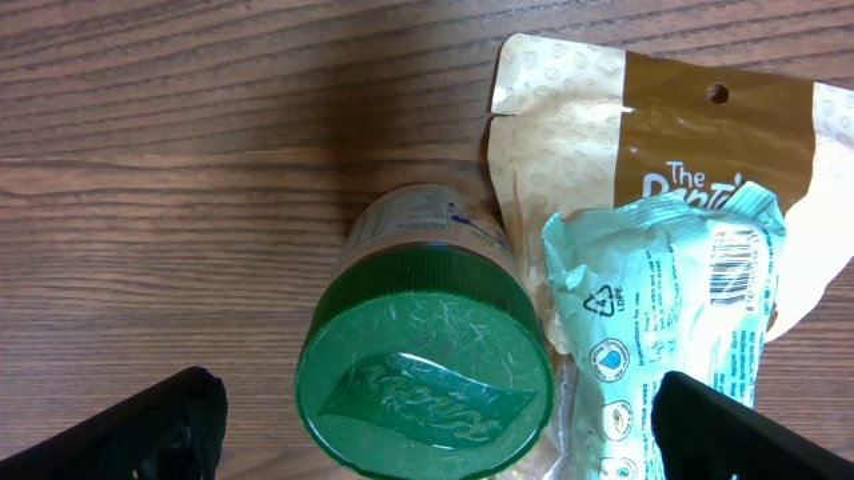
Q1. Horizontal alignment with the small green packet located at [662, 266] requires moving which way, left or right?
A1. right

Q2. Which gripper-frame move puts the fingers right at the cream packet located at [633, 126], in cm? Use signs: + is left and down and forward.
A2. [-6.9, -4.3, 7.5]

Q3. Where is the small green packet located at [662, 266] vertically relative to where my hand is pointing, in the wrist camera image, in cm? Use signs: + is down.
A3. -1.0

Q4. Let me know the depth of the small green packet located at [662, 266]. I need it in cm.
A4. 12.6

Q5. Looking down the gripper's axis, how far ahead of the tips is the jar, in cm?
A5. 0.9

